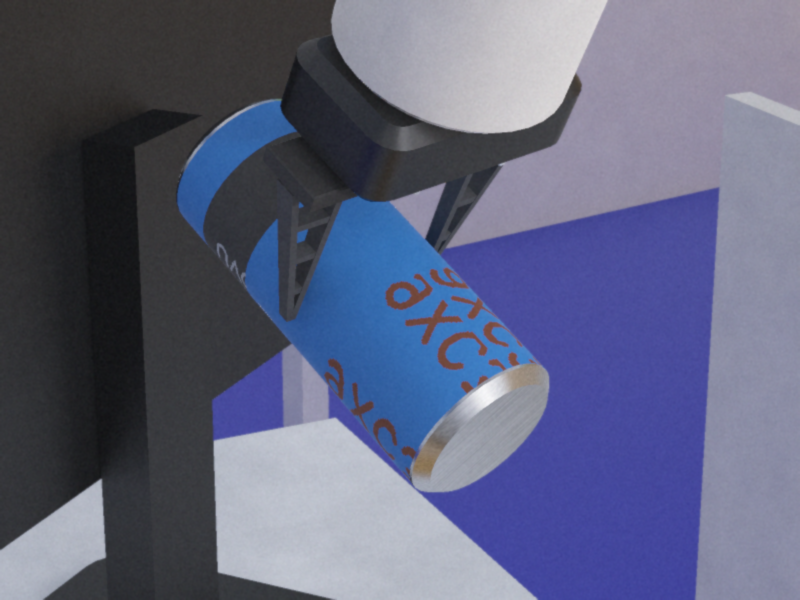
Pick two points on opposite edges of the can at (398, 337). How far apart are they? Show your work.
True span ≈ 14.0 cm
Opposite edges: (210, 128), (506, 457)
Span in the image = √((506 - 210)² + (457 - 128)²) = 443 px
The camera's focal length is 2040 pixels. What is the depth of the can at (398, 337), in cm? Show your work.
Distance from the camera = focal length × true span / span in the image = 2040 × 14.0 / 443 = 64.5 cm
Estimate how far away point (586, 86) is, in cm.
412.2
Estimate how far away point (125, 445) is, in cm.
88.0
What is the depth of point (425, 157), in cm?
55.9
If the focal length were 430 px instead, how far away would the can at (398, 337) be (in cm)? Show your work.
Distance from the camera = focal length × true span / span in the image = 430 × 14.0 / 443 = 13.6 cm
